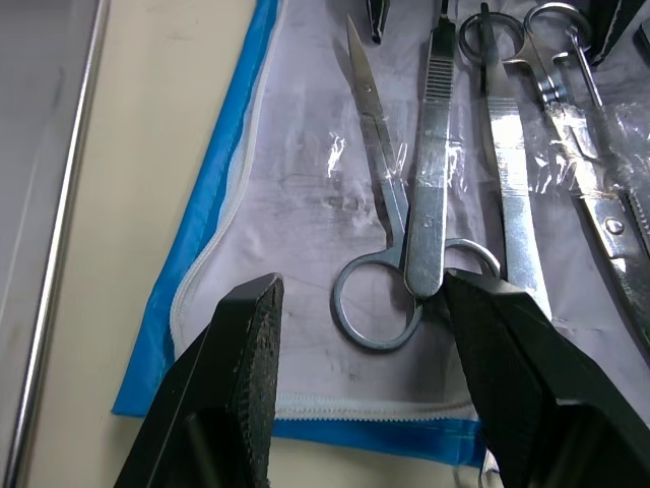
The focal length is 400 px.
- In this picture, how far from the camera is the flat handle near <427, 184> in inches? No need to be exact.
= 5
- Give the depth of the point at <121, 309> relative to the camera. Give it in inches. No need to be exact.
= 5
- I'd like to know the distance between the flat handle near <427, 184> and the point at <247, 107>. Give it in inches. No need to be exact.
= 3
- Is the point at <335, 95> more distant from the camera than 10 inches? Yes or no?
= no
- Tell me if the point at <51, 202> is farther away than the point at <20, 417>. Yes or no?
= yes
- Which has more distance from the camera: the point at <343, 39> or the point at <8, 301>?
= point at <343, 39>
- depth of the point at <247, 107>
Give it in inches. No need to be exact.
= 5
